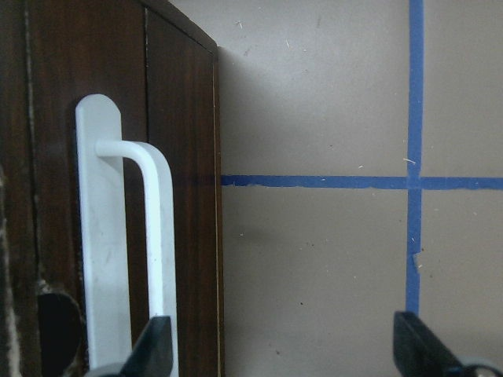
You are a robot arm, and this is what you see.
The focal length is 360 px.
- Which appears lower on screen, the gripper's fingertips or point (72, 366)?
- point (72, 366)
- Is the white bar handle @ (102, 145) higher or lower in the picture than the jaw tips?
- higher
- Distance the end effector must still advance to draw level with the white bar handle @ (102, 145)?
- 12mm
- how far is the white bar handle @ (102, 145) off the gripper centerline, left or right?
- 80mm left
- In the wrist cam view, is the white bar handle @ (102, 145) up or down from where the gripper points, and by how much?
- 78mm up
